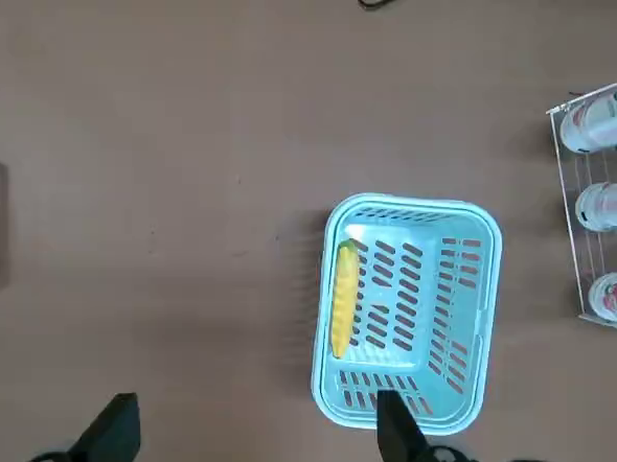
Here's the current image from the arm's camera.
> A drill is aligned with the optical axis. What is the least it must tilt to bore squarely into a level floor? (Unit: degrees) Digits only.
2
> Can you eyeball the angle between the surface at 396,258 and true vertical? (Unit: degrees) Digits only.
89
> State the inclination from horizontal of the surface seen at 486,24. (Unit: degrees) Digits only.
0
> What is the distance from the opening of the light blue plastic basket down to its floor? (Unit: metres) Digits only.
0.15
